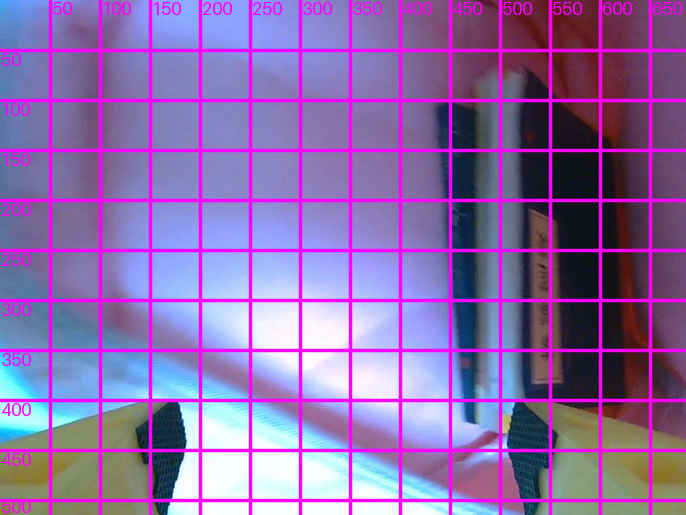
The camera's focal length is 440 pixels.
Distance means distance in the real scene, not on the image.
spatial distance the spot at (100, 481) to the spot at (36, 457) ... 1.5 cm
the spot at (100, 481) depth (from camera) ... 6.4 cm
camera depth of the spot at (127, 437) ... 7.2 cm
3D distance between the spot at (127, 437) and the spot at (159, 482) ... 1.7 cm
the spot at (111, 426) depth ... 7.7 cm
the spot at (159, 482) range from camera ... 8.3 cm
